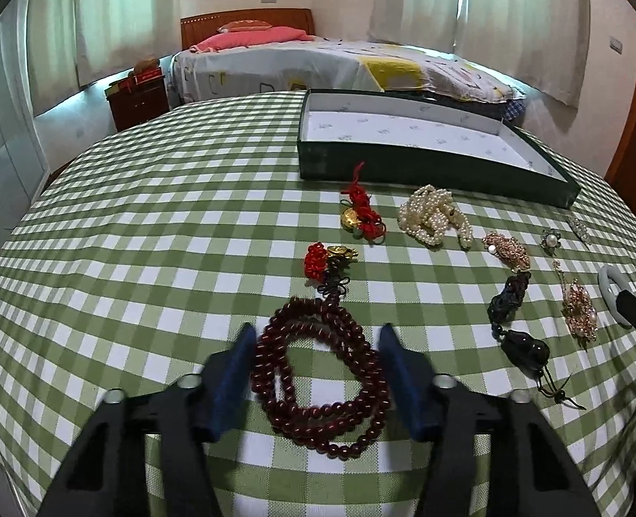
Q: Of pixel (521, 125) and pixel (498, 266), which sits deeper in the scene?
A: pixel (521, 125)
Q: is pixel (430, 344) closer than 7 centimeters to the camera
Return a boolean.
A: false
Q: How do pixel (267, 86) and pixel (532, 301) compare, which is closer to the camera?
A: pixel (532, 301)
